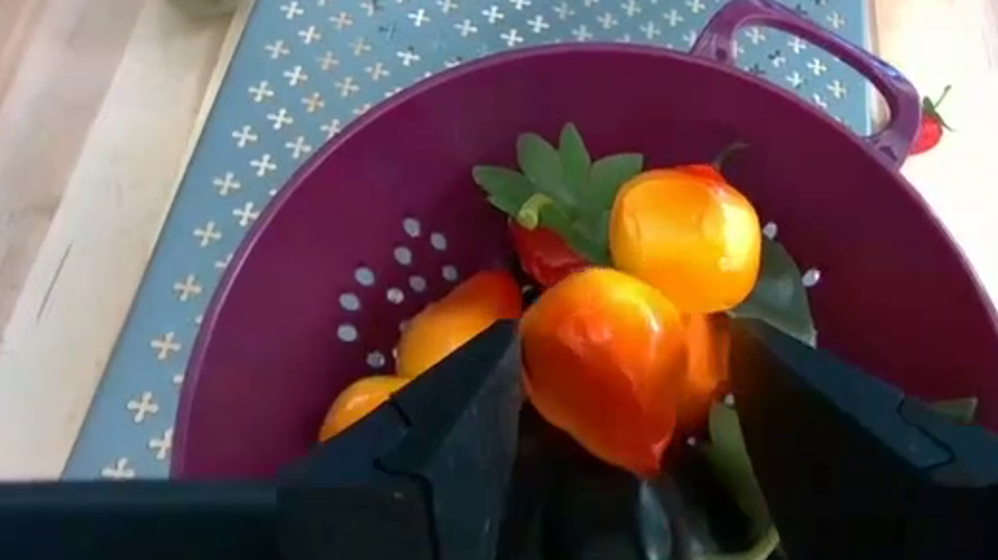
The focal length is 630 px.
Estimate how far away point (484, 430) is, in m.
0.079
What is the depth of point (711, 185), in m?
0.118
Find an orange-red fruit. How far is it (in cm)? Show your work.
Position in the image: (603, 365)
Opposite edges: (521, 325), (682, 397)
Apparent size = sqrt((682 - 521)^2 + (397 - 325)^2) = 176 px
Physical size: about 3.0 cm
Depth = focal length * physical size / apparent size = 630 * 3.0 / 176 = 10.7 cm
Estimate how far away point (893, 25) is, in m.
0.434
